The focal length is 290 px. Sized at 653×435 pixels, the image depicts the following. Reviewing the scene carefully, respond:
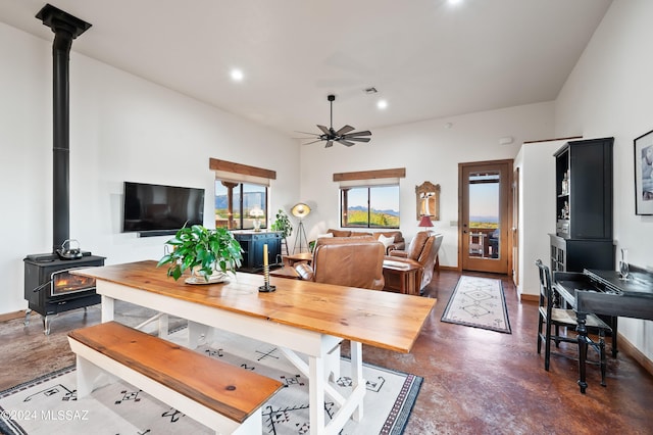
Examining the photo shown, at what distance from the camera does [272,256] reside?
262 inches

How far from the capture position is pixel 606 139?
284 cm

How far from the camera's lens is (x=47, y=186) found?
3.53m

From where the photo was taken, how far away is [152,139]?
4621 mm

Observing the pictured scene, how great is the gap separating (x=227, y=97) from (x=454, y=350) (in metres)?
5.11

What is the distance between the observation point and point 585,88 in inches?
145

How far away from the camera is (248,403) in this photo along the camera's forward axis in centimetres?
118

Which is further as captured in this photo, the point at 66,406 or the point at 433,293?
the point at 433,293

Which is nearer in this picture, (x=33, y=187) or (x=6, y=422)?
(x=6, y=422)

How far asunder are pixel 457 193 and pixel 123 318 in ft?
19.8

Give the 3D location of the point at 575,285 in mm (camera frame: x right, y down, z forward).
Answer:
(2147, 584, 2514)

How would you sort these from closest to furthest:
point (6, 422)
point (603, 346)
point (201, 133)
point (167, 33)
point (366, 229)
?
1. point (6, 422)
2. point (603, 346)
3. point (167, 33)
4. point (201, 133)
5. point (366, 229)

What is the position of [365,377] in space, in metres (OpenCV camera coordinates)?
(0.29, 1.18, 2.16)

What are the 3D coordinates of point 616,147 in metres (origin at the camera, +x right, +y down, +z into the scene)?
(2.76, -0.66, 2.77)

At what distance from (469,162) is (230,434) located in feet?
20.5

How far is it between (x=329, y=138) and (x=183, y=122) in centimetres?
258

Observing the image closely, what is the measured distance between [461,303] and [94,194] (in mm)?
5172

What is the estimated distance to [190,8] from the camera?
9.66ft

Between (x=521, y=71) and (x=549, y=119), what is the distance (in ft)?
5.81

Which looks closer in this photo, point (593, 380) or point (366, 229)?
point (593, 380)

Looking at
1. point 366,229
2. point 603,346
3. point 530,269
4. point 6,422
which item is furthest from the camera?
point 366,229

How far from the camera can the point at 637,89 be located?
242 cm

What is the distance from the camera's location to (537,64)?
13.2ft
